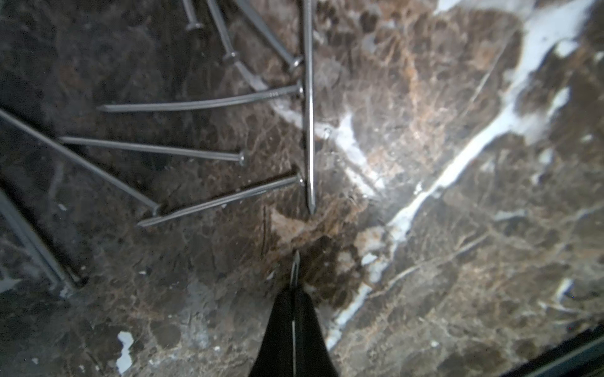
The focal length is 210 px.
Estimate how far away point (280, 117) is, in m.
0.076
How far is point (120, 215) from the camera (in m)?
0.090
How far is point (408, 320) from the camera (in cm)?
9.7
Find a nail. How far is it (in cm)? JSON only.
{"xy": [294, 178], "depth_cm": 8.1}
